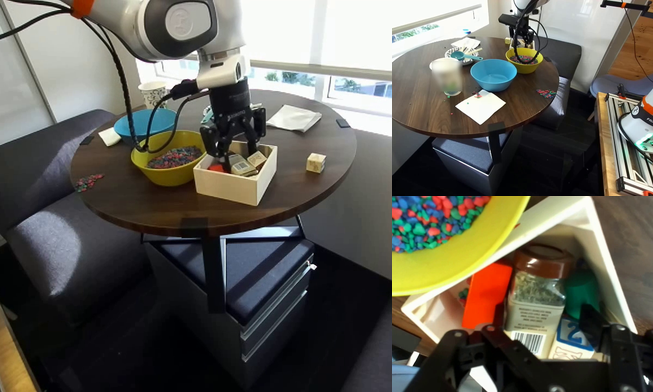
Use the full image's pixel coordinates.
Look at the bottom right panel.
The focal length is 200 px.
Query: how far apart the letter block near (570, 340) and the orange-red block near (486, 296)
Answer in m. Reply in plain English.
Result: 0.075 m
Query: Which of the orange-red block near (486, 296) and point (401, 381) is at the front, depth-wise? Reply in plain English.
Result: The orange-red block near (486, 296).
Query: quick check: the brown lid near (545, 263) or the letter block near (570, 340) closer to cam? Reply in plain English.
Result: The brown lid, I think.
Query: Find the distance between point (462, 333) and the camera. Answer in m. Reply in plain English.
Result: Looks like 0.112 m.
